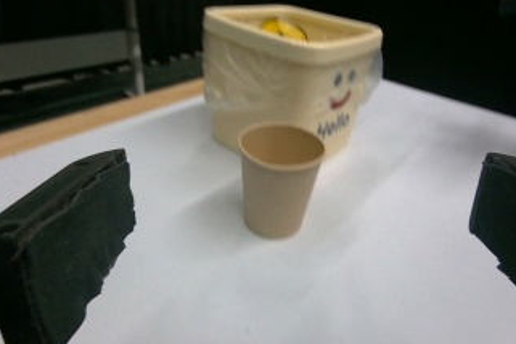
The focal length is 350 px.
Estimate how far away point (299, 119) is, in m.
0.350
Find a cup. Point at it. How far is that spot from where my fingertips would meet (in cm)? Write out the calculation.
Where the fingertips would meet: pixel (298, 174), depth: about 11.4 cm
Cup: pixel (282, 148), depth: about 32.5 cm
Forward = object depth - fingertip depth = 32.5 - 11.4 = 21.1 cm
Right of the fingertips: about 0.3 cm
Down from the fingertips: about -1.0 cm
Total distance = sqrt(forward^2 + right^2 + down^2) = sqrt(21.1^2 + 0.3^2 + (-1.0)^2) = 21.1 cm
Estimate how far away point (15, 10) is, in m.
1.657
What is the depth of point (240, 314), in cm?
24.1
